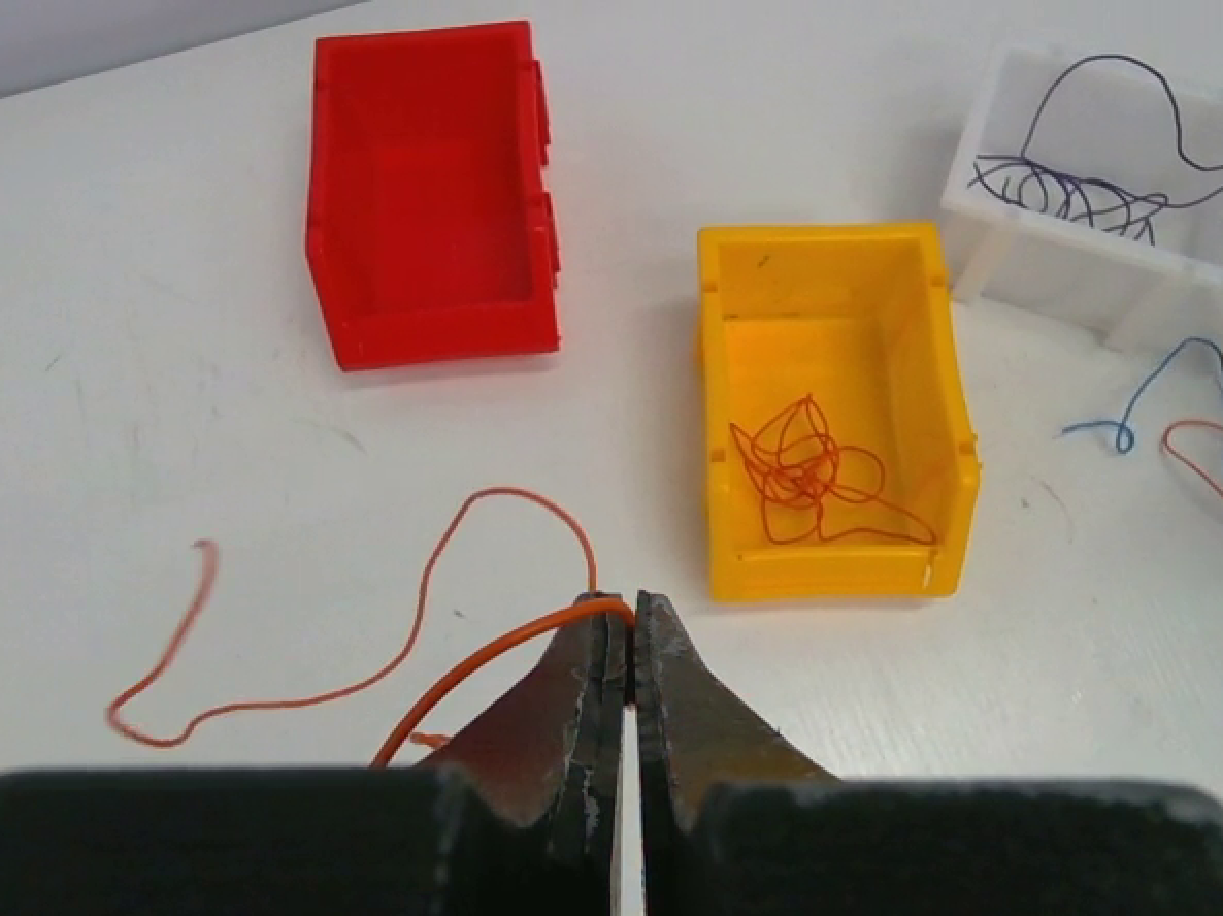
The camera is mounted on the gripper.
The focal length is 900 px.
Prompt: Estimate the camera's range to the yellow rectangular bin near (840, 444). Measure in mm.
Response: Depth: 486 millimeters.

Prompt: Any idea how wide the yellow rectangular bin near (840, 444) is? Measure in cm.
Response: It measures about 11.9 centimeters.

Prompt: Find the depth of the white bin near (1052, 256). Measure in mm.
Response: Close to 461 millimeters.

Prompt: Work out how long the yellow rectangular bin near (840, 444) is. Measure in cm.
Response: I make the yellow rectangular bin near (840, 444) about 18.1 centimeters.

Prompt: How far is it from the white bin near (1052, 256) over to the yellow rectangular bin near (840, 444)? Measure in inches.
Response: About 5.7 inches.

